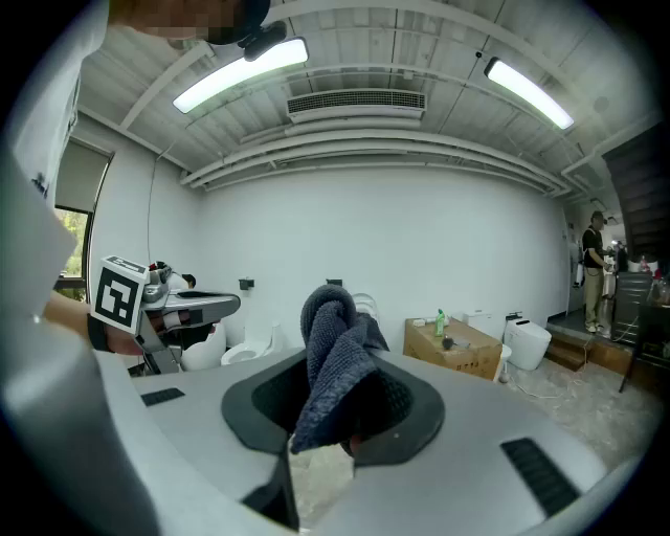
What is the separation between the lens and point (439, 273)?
1562 mm

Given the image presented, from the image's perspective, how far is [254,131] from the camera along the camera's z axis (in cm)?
131.3

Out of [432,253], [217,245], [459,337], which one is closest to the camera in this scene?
[459,337]

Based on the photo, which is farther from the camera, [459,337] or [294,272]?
[294,272]

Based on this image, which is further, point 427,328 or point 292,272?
point 292,272

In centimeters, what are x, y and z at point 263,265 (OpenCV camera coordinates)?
(-88.4, -3.9, 180.6)

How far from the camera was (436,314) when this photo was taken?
61.34 inches

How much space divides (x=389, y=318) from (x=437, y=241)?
100.4 cm

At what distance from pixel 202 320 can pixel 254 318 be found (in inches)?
62.66

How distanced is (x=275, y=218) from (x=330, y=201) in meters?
0.685

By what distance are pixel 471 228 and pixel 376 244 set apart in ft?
3.951

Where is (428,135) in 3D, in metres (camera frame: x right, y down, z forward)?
(0.884, -1.278, 1.118)

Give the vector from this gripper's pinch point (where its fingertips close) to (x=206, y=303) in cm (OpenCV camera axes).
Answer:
(-16.0, -0.9, 6.1)

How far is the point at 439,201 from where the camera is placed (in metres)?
1.565

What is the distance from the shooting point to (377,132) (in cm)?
118.7

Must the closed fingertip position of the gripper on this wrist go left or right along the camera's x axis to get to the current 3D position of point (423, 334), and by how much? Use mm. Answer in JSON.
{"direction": "right", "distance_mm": 728}

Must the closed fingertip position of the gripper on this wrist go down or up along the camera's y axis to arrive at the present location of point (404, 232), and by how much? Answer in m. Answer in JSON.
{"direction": "up", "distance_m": 0.441}

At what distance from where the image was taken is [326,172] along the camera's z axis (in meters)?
1.728

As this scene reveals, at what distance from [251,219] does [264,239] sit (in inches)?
13.60

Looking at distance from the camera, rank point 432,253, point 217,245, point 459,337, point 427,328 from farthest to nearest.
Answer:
point 217,245 > point 432,253 > point 427,328 > point 459,337

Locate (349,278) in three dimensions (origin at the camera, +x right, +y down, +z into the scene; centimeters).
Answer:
(13.5, 11.1, 168.0)

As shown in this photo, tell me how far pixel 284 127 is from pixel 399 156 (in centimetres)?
132.4

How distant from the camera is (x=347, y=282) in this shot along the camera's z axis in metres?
1.682

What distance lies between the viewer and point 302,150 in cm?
141.2

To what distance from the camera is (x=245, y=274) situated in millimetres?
1840

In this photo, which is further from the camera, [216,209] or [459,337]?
[216,209]

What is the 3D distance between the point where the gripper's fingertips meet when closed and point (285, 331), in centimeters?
190.0
